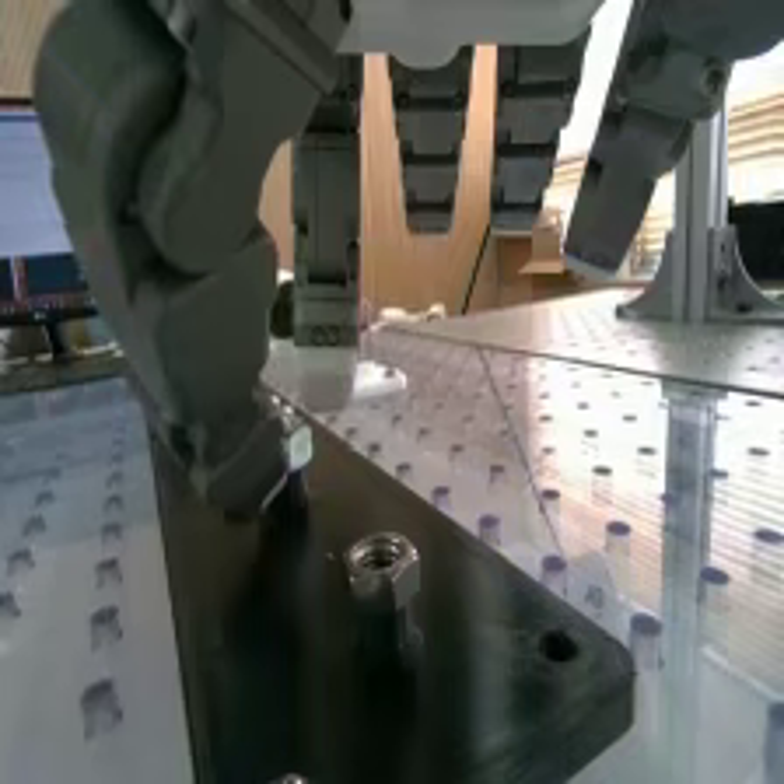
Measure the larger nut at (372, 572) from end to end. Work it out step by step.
Physical size ≈ 1.2 cm
Edge pixels: (348, 572), (418, 572)
Size in the image = 418 - 348 = 70 px
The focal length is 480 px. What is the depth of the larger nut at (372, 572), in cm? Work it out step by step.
Distance from the camera = focal length · physical size / size in the image = 480 · 1.2 / 70 = 8.2 cm
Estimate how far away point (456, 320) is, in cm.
57.2
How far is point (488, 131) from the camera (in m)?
3.336
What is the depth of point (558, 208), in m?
3.237
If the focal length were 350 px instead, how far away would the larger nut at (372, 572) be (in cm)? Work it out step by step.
Distance from the camera = focal length · physical size / size in the image = 350 · 1.2 / 70 = 6.0 cm
